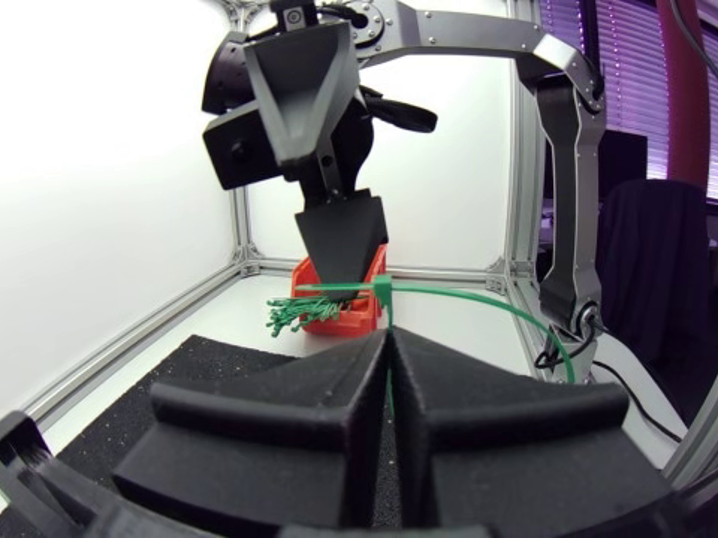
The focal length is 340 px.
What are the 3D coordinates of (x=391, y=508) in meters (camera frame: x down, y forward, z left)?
(0.234, 0.269, -0.025)

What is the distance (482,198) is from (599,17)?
240.2 centimetres

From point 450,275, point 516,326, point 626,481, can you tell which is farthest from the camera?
point 450,275

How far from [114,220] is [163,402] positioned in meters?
0.635

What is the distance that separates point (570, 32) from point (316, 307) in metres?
2.669

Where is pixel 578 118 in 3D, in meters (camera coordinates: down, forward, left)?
(-0.156, 0.277, -0.229)

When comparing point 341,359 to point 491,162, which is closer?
point 341,359

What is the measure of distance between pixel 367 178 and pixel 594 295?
1.928ft

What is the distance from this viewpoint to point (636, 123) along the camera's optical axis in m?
1.758

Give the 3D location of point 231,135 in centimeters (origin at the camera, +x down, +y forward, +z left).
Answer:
(-7.7, 17.9, 7.7)

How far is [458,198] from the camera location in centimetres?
76.0

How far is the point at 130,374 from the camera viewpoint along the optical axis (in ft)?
1.534

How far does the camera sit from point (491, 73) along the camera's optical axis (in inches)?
25.14

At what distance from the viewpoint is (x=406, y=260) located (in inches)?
33.22

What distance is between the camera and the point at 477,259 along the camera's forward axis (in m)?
0.798

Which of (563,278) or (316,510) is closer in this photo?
(316,510)

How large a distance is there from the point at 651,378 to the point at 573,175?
387mm

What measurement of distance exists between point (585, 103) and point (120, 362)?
0.780m

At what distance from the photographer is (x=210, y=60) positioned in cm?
67.2

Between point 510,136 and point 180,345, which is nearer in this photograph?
point 180,345

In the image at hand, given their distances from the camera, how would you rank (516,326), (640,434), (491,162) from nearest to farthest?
(640,434) < (516,326) < (491,162)

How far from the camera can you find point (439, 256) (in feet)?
2.689

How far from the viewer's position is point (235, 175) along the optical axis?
0.194 m
